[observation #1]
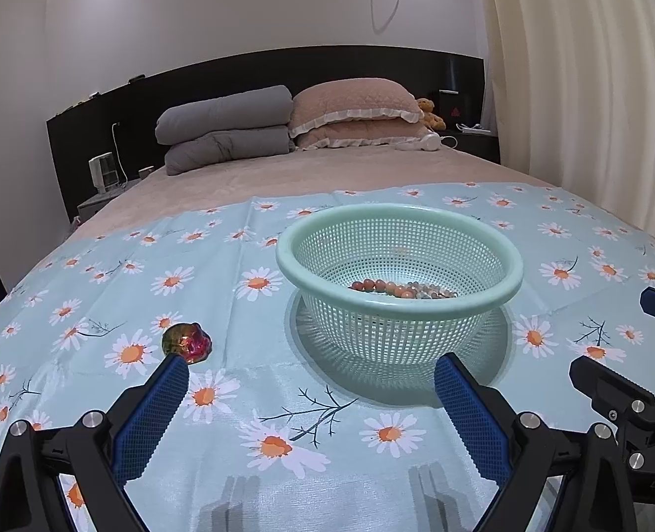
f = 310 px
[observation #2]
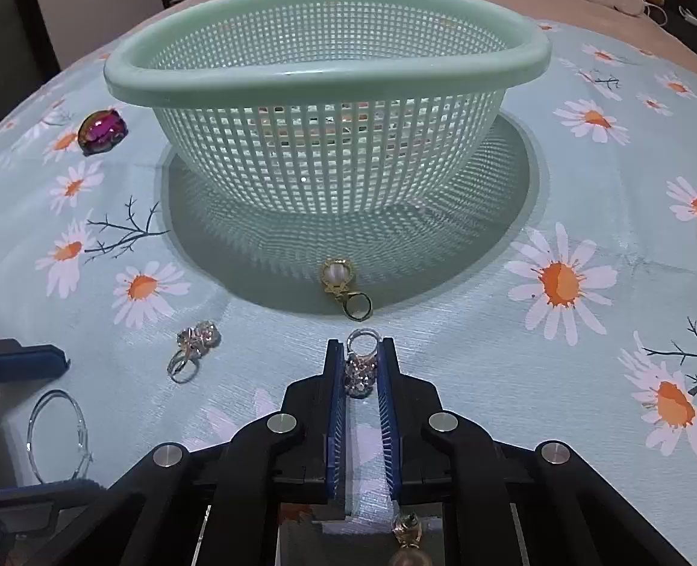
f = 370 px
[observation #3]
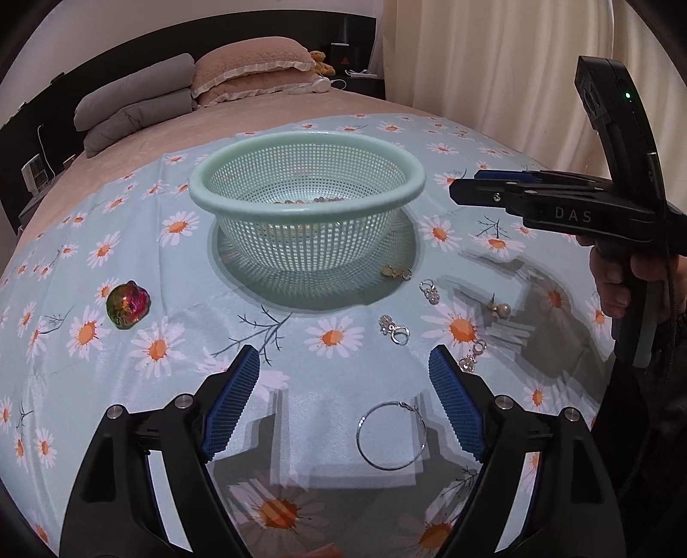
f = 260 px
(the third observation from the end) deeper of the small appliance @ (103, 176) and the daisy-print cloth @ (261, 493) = the small appliance
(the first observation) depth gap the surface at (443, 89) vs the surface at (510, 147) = 0.24 m
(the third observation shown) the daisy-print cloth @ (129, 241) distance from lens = 0.24 m
